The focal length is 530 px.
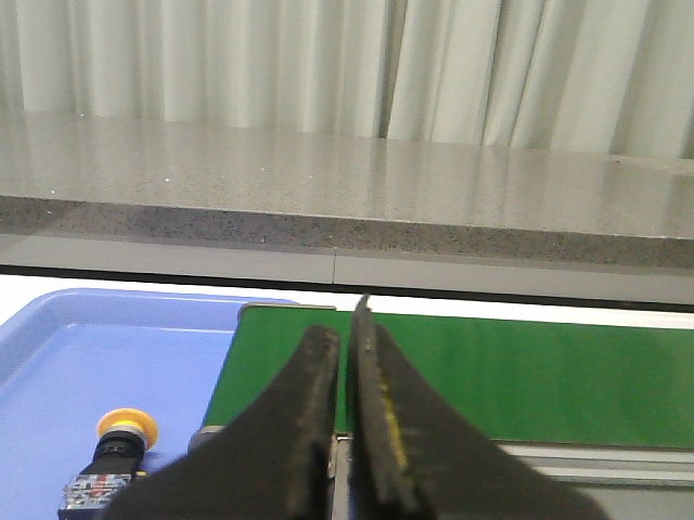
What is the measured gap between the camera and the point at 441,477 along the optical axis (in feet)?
0.206

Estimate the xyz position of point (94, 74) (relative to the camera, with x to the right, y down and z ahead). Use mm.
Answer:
(-532, -340, 1128)

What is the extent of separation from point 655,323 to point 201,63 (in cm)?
94.4

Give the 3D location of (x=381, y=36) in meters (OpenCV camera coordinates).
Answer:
(0.066, -0.399, 1.066)

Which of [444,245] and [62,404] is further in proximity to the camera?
[444,245]

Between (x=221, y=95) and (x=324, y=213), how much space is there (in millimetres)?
640

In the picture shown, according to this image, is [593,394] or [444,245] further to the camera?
[444,245]

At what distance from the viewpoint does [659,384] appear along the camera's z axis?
37.4cm

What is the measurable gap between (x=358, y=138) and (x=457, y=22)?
30.2cm

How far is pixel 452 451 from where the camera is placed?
6.8cm

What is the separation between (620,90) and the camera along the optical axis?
1.124 metres

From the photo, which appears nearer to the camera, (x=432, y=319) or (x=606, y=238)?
(x=432, y=319)

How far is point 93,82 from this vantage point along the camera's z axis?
1136mm

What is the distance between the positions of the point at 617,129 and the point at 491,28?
36.7 centimetres

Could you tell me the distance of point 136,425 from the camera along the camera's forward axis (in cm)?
35.9

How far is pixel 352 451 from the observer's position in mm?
95

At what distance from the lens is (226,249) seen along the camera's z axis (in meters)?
0.625

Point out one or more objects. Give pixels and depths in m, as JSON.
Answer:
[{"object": "button", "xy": [114, 453], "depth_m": 0.336}, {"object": "green belt", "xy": [521, 374], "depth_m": 0.377}, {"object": "blue tray", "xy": [76, 351], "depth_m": 0.480}]
